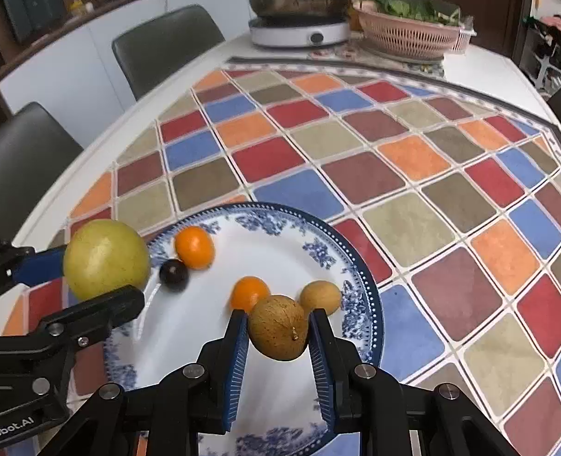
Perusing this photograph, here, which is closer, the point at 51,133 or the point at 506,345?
the point at 506,345

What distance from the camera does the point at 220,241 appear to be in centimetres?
24.7

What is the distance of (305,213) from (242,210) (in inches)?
2.25

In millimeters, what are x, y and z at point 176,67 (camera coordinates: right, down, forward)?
(-299, -470, 696)

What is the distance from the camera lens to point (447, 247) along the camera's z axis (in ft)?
0.734

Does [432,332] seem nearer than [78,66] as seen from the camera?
Yes

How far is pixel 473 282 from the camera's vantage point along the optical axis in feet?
0.658

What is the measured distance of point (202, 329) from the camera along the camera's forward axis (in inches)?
7.99

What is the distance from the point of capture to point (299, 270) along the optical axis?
0.223 metres

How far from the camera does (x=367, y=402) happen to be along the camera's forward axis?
0.066 meters

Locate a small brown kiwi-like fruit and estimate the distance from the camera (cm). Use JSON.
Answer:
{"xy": [277, 327], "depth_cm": 10.6}

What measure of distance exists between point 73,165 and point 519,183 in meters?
0.673

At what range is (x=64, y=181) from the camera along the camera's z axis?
367mm

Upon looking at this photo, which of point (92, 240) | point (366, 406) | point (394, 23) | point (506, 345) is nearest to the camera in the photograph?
point (366, 406)

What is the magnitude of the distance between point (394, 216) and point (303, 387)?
16.9 cm

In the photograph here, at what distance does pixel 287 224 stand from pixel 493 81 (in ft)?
2.066

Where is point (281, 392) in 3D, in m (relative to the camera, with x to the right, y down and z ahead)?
(0.001, 0.111, 0.169)

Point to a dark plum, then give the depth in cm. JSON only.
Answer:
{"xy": [173, 274], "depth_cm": 21.5}

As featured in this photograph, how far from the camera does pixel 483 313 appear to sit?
18.3cm
